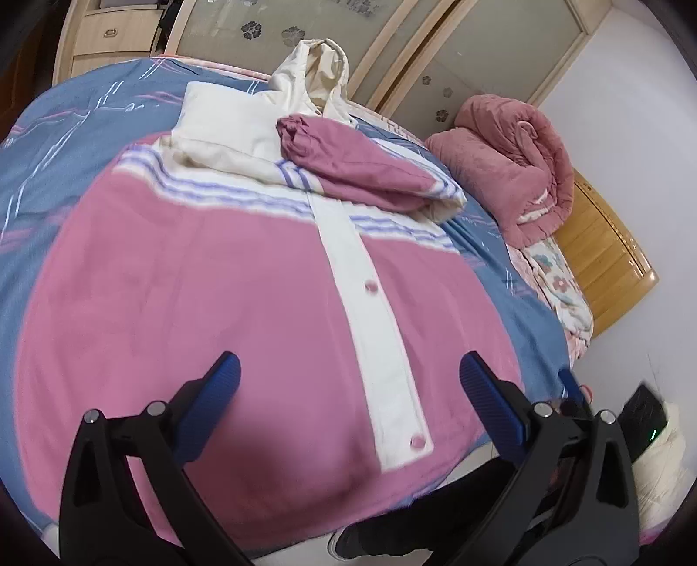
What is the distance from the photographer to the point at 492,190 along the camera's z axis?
0.78 metres

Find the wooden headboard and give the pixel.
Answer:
(610,261)

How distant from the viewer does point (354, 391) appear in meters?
0.19

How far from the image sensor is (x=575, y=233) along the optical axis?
0.90m

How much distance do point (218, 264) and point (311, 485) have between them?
0.17 metres

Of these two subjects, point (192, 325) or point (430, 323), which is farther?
point (430, 323)

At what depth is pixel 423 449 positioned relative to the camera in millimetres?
191

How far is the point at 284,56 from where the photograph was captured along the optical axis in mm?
728

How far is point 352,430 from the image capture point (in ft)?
0.56

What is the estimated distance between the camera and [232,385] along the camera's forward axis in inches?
3.95

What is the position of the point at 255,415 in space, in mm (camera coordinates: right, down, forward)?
(-55, 81, 135)

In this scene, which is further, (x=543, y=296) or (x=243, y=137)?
(x=543, y=296)

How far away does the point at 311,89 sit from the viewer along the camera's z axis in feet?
1.57

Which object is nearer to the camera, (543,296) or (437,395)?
(437,395)

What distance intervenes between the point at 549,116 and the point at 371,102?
1.07 m

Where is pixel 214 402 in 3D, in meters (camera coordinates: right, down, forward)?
(-0.050, 0.047, 0.082)

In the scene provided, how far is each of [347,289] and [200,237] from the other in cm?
13.7

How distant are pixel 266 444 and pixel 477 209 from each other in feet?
2.73

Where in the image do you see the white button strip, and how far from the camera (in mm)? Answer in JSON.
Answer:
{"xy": [375, 331], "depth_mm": 232}
